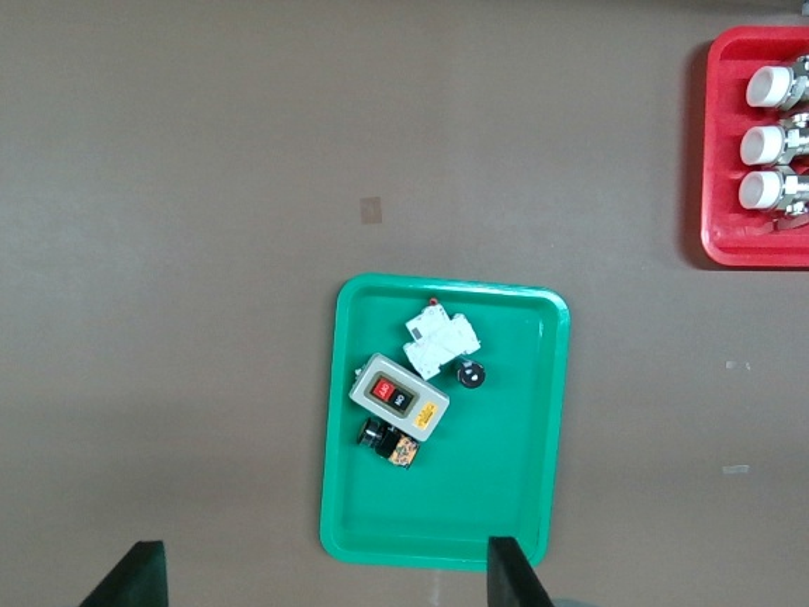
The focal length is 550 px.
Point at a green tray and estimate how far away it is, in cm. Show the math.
Location: (476, 484)
Edge pixels: (433, 567), (455, 281)
Apparent span = √((455 - 433)² + (567 - 281)²) = 287 px
Physical span ≈ 32.8 cm
Depth = focal length · physical span / apparent span = 550 · 32.8 / 287 = 62.9 cm
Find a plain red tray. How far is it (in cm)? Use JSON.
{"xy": [742, 238], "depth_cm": 63.2}
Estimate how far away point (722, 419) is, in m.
0.649
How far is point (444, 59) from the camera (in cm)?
61.4
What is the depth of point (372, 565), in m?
0.651
